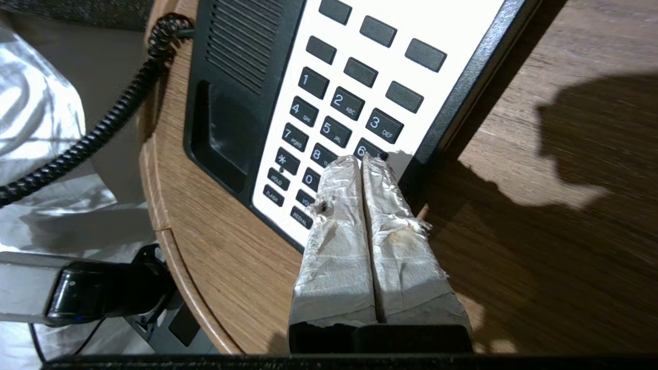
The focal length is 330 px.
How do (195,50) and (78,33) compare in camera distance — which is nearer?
(195,50)

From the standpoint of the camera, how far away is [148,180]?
0.310 m

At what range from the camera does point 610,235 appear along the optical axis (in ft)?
0.462

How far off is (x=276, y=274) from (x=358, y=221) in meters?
0.177

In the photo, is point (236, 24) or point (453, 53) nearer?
point (453, 53)

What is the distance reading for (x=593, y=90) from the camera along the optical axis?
0.132 m

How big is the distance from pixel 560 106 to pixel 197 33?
185 mm

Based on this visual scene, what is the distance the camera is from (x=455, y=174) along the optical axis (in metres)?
0.170

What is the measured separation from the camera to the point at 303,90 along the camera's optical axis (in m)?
0.156

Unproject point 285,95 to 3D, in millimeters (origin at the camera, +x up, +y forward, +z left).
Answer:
(47, 163, 21)

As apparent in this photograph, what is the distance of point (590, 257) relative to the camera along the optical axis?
0.147 metres

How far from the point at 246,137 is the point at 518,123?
0.148m

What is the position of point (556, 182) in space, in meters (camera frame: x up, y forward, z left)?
(0.004, 0.147, -0.104)

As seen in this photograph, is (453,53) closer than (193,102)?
Yes

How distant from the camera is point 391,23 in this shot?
0.414ft

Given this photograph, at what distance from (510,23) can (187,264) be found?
30.7 cm

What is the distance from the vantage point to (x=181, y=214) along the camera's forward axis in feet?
0.991

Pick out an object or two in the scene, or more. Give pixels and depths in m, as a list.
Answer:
- keys [336,131]: 0.153 m
